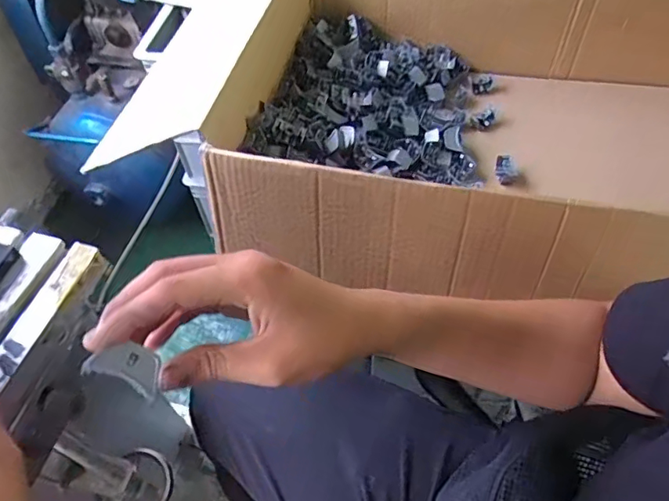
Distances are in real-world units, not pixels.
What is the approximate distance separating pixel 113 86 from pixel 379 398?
1027 mm

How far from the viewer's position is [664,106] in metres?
0.805

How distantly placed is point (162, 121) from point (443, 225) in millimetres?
742

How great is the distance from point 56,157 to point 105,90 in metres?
0.205

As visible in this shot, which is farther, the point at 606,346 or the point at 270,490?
the point at 270,490

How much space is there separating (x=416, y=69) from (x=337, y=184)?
37.0 centimetres

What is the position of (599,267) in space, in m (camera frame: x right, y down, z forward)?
(0.244, 0.015, 0.469)

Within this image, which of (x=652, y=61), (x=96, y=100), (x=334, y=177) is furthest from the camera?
(x=96, y=100)

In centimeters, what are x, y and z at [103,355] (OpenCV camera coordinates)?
(-11.8, 5.3, 25.9)

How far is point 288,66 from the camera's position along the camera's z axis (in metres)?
0.711

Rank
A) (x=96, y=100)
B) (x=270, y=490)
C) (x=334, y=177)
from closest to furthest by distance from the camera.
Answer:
(x=334, y=177)
(x=270, y=490)
(x=96, y=100)

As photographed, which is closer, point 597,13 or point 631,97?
point 597,13

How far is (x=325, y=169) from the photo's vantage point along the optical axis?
1.548 feet

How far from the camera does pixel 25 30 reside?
3.871ft

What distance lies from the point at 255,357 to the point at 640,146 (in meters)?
0.845

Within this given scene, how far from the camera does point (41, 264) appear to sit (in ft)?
1.165

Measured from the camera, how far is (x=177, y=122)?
40.52 inches

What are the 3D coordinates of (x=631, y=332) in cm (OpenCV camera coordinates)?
(20.9, 5.8, 36.0)

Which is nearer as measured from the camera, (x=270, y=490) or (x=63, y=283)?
(x=63, y=283)

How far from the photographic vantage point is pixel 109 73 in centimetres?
121.9

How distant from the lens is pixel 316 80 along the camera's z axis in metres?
0.703

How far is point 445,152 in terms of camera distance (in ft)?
2.225

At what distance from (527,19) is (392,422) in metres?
0.661
